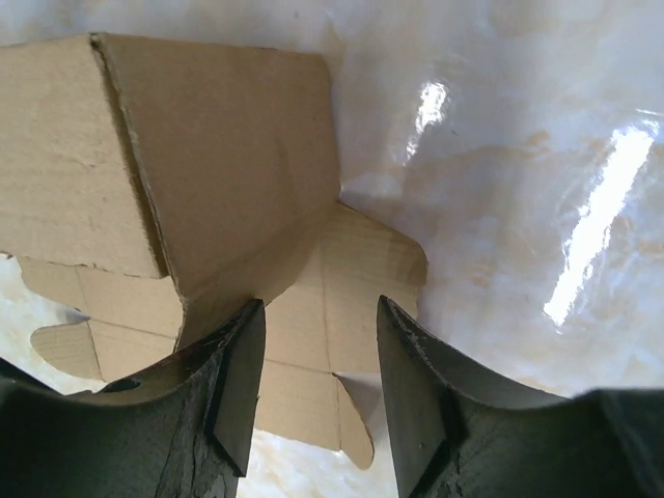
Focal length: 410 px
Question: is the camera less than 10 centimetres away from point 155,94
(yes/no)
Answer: yes

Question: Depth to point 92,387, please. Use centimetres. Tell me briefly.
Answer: Point 92,387 lies at roughly 29.7 centimetres from the camera.

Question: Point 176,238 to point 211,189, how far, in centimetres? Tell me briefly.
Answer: The distance from point 176,238 to point 211,189 is 1.6 centimetres.

